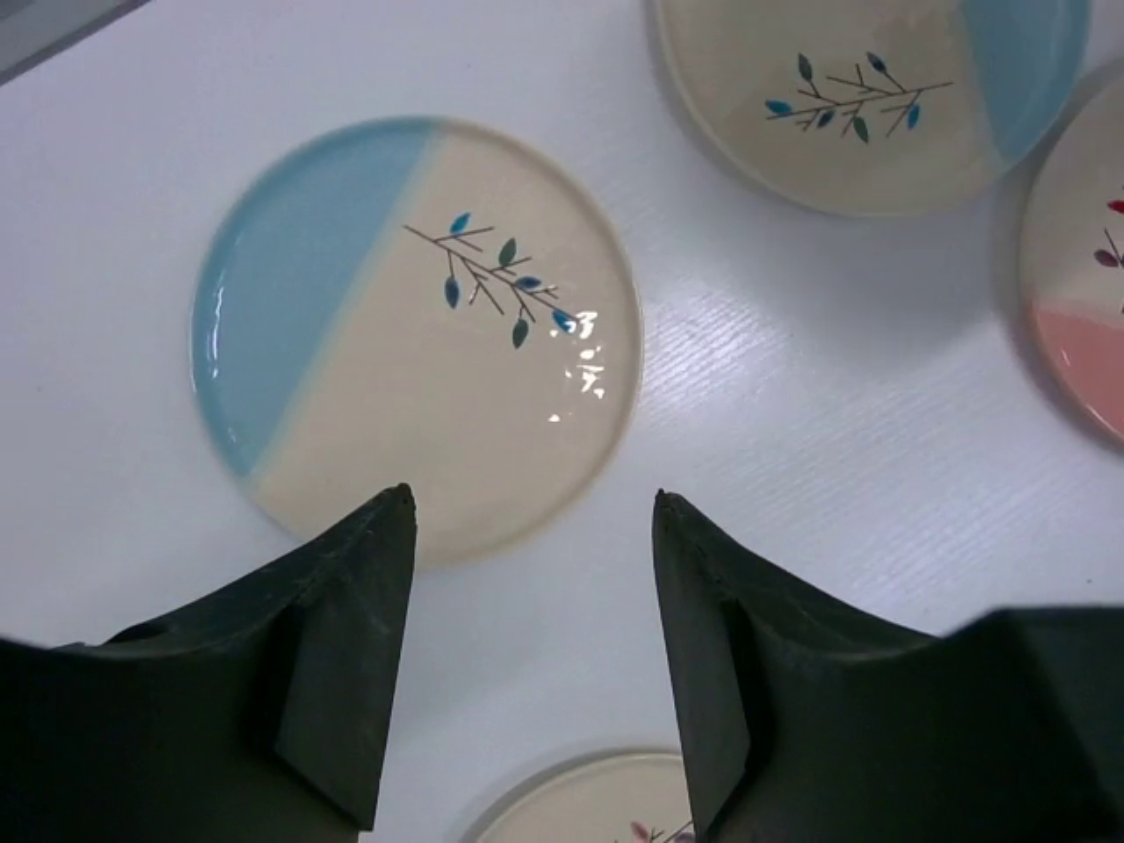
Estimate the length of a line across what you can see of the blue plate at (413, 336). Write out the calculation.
Physical span ≈ 20.5 cm
Opposite edges: (199, 288), (636, 387)
Apparent span = √((636 − 199)² + (387 − 288)²) = 448 px
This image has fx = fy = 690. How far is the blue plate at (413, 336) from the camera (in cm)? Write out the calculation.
Distance = focal length × physical span / apparent span = 690 × 20.5 / 448 = 31.6 cm
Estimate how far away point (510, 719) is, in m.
0.326
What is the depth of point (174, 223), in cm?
31.9
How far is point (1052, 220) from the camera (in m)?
0.332
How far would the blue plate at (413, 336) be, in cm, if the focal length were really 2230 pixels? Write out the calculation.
Distance = focal length × physical span / apparent span = 2230 × 20.5 / 448 = 102.0 cm
